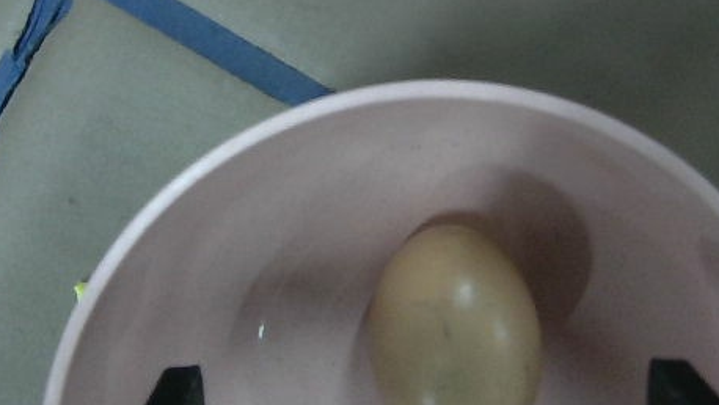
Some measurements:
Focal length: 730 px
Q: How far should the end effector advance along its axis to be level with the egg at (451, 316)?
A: 1.0 centimetres
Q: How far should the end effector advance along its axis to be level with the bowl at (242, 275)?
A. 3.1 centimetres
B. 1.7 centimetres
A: A
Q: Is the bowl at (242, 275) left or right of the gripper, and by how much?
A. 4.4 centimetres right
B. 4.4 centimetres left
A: B
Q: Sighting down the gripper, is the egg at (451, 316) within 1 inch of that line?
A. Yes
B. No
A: A
